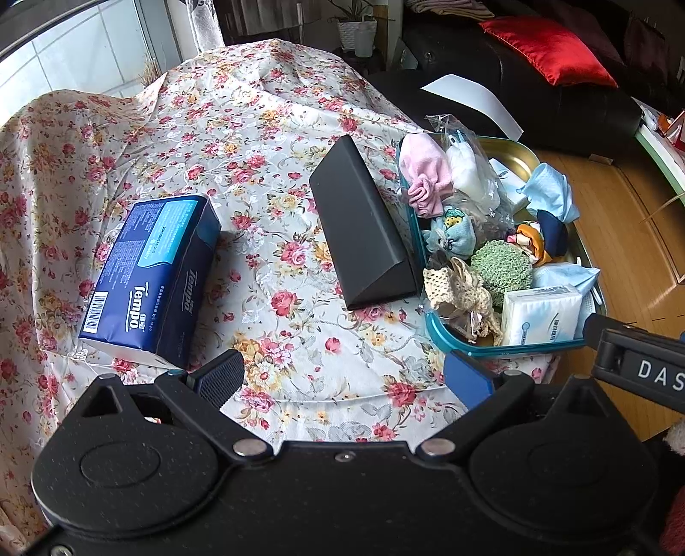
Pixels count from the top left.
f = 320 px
- Depth of the spot at pixel x=202, y=269 from the viewer, in metres?
- 0.284 m
- Depth of the spot at pixel x=365, y=232 from the viewer, in metres?
- 0.260 m
- Depth of the spot at pixel x=175, y=343 from the viewer, in metres?
- 0.234 m
- Depth of the spot at pixel x=289, y=314 from the viewer, in metres?
- 0.276 m
